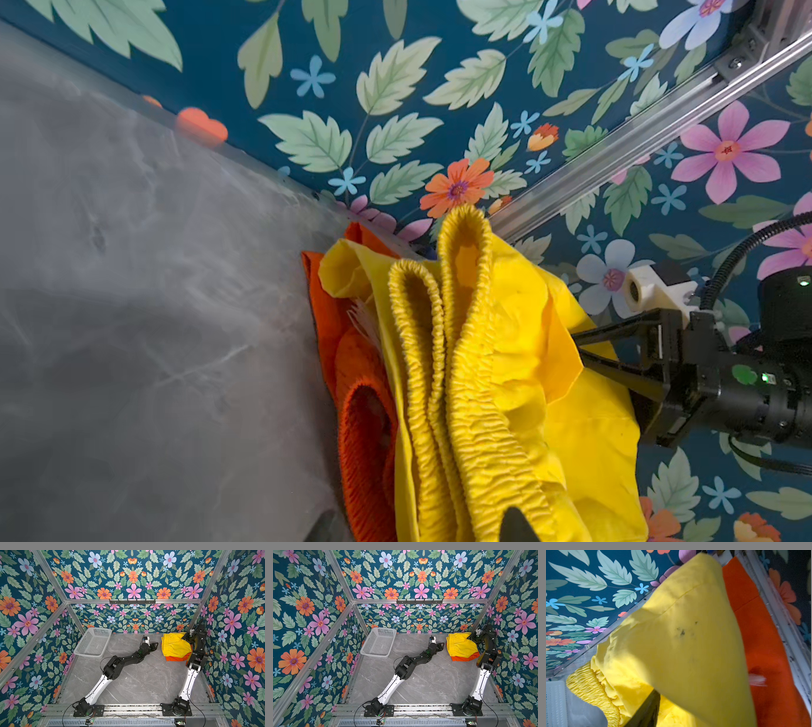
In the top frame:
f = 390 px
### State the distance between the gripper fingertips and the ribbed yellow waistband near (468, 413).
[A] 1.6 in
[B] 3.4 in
[B]

